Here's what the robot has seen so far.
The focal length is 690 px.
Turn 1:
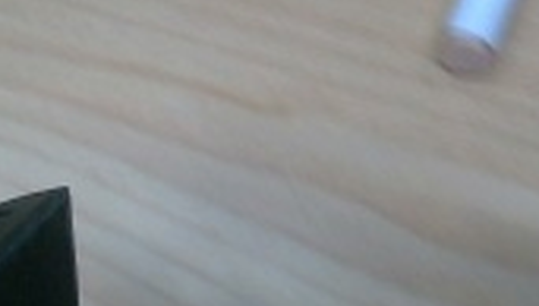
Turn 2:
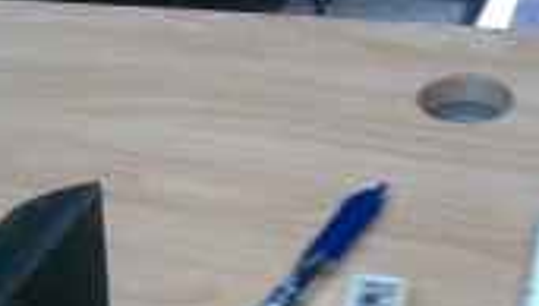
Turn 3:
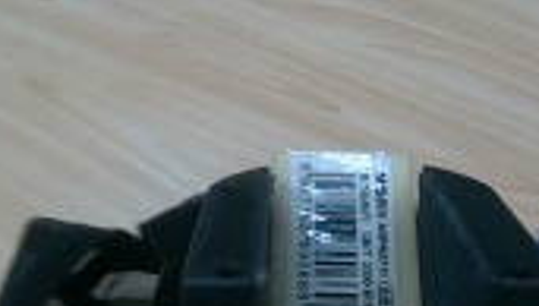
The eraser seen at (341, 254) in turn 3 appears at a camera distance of 95mm.
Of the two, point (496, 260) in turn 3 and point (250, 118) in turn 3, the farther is point (250, 118) in turn 3.
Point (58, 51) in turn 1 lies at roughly 167mm from the camera.
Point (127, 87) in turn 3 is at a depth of 338mm.
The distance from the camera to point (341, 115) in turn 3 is 319mm.
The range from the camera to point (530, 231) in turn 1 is 134mm.
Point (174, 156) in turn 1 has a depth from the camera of 148mm.
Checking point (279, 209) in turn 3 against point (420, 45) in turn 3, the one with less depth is point (279, 209) in turn 3.
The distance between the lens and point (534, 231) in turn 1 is 134mm.
